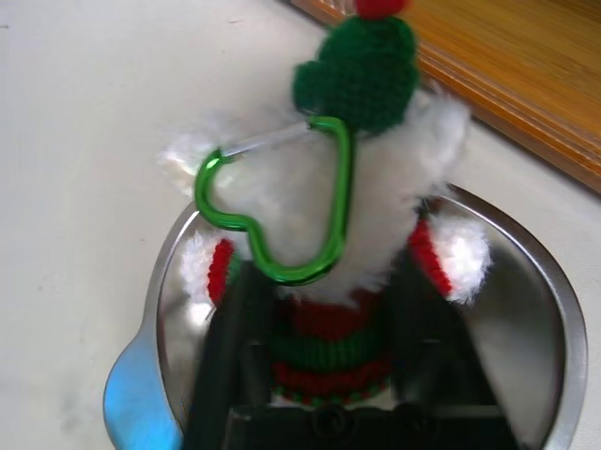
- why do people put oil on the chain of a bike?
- oil cuts down friction and helps stop the chain from rusting.
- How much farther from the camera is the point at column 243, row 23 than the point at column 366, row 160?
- Estimated 14.2 centimetres.
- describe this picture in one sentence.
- a gripper is over a fluffy white toy with red and green knitted parts and a green carabiner, at a round metal dish on a white surface.
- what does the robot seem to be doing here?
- it seems to be picking up or placing a fuzzy knitted toy at a metal dish.
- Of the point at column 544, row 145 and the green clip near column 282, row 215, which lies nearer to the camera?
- It looks like the green clip near column 282, row 215 is nearer.
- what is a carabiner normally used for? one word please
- clipping
